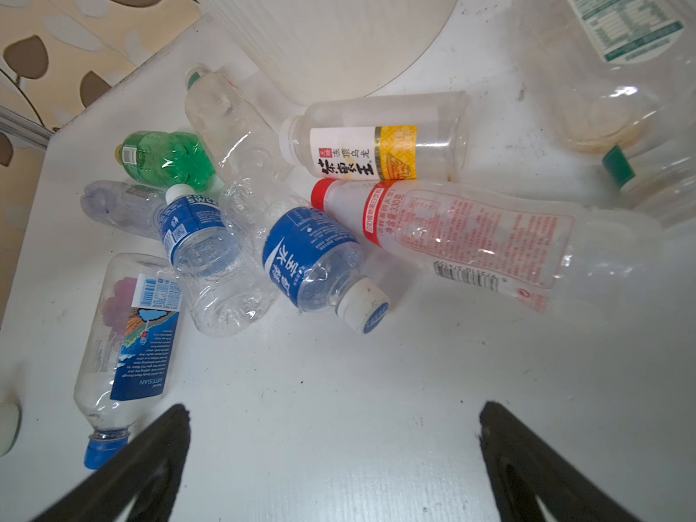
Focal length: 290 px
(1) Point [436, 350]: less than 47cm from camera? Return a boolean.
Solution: true
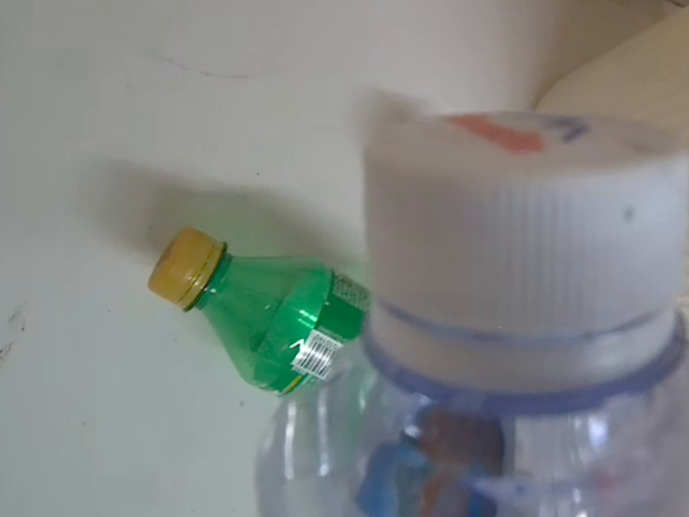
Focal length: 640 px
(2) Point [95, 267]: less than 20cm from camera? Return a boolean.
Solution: false
